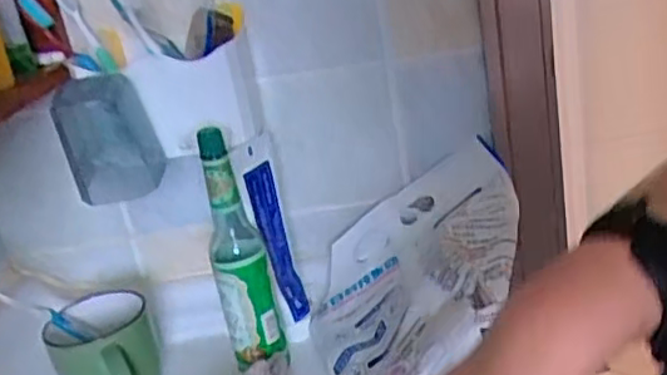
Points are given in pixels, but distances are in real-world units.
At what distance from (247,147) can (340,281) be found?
18.1 centimetres

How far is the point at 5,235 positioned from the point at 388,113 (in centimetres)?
40.8

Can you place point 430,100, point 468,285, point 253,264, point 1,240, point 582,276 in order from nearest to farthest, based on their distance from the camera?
point 582,276 < point 468,285 < point 253,264 < point 430,100 < point 1,240

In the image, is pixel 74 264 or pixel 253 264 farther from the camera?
pixel 74 264

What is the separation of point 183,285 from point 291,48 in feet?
0.969

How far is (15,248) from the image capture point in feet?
2.662

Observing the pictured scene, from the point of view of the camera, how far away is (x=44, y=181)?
0.779 m

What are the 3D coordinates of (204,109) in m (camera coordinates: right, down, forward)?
(-0.114, -0.072, 0.687)

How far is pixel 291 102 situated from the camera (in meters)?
0.741

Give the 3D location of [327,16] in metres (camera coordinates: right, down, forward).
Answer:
(-0.004, -0.165, 0.702)

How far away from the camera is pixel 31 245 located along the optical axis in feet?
2.662

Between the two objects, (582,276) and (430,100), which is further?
(430,100)

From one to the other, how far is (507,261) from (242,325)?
24.4 centimetres

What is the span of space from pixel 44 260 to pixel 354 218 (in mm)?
323

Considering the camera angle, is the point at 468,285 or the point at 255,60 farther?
the point at 255,60

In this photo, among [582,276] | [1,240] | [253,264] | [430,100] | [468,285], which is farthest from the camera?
[1,240]

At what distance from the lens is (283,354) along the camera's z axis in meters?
0.687

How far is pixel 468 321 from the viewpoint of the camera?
0.541 metres

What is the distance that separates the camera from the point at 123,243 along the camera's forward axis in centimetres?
81.9

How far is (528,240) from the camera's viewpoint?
1406 mm

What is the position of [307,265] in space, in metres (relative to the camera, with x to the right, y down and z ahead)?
(-0.025, 0.085, 0.812)

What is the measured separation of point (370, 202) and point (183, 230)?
201 mm

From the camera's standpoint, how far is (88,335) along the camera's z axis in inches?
27.90
